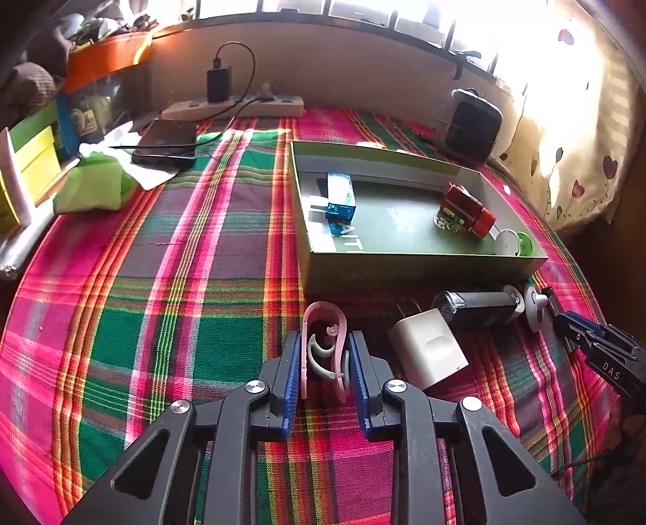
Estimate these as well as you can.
The pink clip at pixel (323, 343) lies at a distance from the spot at pixel (244, 169) of about 19 centimetres.
The distance between the lens and the spot at pixel (409, 133) is 42 centimetres.
Along the camera's viewing axis, the spot at pixel (319, 240) is 17 centimetres out.
The camera is separated from the pink clip at pixel (323, 343) by 12 centimetres.
The camera's distance to the spot at pixel (252, 272) is greater than its distance to the spot at pixel (424, 382) by 5 centimetres.
Between the spot at pixel (244, 169) and the spot at pixel (177, 318), the greater distance from the camera belongs to the spot at pixel (244, 169).
The spot at pixel (364, 361) is at a depth of 9 centimetres.
